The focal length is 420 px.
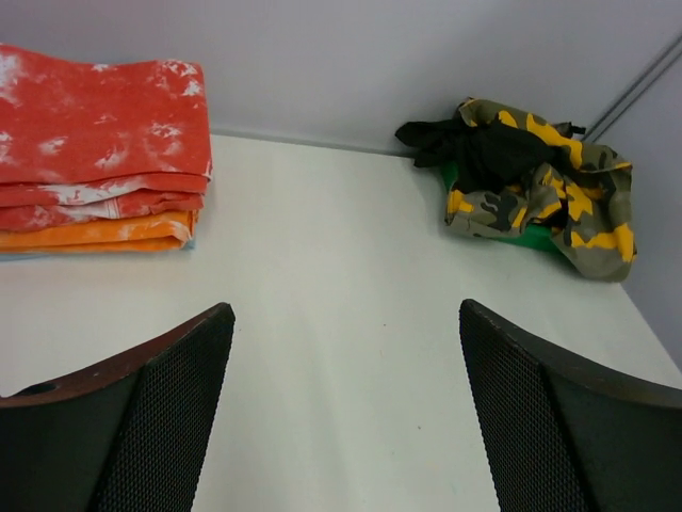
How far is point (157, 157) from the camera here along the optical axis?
460mm

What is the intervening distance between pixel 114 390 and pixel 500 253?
0.747m

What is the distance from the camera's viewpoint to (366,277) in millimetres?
607

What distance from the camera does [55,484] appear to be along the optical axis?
6.3 centimetres

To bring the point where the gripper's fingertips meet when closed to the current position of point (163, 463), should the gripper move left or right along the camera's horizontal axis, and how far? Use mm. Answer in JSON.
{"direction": "left", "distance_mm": 40}

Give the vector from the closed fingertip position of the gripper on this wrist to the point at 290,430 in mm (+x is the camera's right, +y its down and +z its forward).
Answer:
(-59, 166, 295)

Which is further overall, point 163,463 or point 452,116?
point 452,116

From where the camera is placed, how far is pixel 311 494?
0.415 metres

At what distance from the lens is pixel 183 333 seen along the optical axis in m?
0.110

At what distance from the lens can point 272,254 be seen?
1.879ft

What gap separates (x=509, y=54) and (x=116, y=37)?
62.1 cm

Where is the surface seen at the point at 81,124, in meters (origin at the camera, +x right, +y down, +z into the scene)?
(-0.300, -0.151, 0.467)

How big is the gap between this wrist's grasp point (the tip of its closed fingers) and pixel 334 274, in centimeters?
44.1

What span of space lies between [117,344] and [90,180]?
173mm

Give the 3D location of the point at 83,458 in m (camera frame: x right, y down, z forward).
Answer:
(-0.042, 0.032, 0.066)

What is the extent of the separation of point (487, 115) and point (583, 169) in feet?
0.634

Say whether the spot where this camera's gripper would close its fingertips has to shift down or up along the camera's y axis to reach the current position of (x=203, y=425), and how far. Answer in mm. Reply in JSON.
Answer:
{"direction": "down", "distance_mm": 29}

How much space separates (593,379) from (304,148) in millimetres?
697

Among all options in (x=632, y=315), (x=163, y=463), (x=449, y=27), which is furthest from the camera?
(x=632, y=315)

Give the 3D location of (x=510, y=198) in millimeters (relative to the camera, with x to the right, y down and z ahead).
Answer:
(259, -93, 657)

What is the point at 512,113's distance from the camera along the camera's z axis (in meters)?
0.734

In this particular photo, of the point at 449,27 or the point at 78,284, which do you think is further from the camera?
the point at 449,27

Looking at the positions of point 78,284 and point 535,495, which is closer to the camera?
point 535,495

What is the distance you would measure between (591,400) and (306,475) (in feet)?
1.366

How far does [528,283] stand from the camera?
72.9 centimetres

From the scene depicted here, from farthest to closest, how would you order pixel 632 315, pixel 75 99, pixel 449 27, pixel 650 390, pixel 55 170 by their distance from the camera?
pixel 632 315
pixel 449 27
pixel 75 99
pixel 55 170
pixel 650 390

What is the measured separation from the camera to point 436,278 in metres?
0.657
